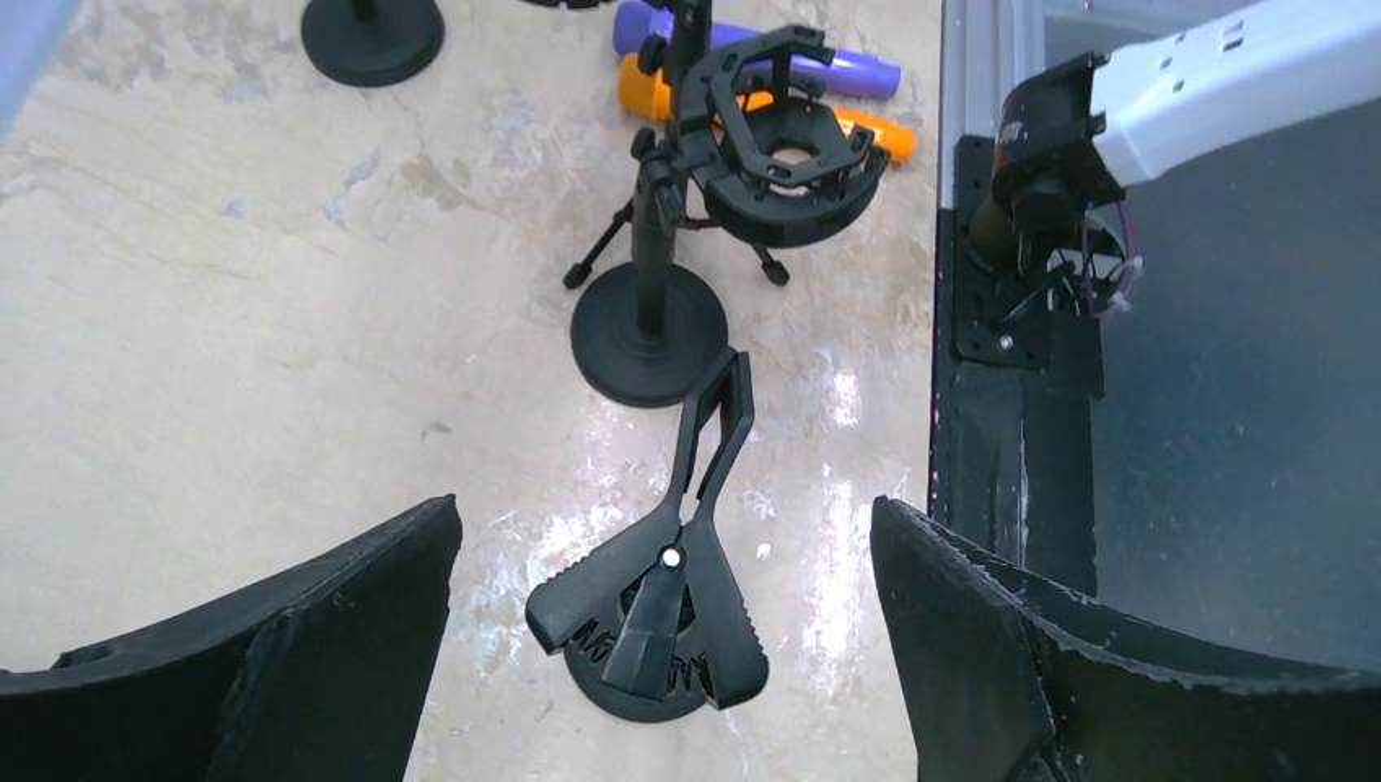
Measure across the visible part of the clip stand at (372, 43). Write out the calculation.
Real size ≈ 10.6 cm
Edge pixels: (303, 43), (442, 43)
Apparent size = 442 - 303 = 139 px
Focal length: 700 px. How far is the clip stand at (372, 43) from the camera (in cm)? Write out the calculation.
Depth = focal length * real size / apparent size = 700 * 10.6 / 139 = 53.4 cm
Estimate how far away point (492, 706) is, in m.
0.414
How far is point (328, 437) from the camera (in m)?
0.459
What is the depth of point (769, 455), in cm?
47.8
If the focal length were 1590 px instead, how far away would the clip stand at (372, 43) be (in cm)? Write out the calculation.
Depth = focal length * real size / apparent size = 1590 * 10.6 / 139 = 121.3 cm
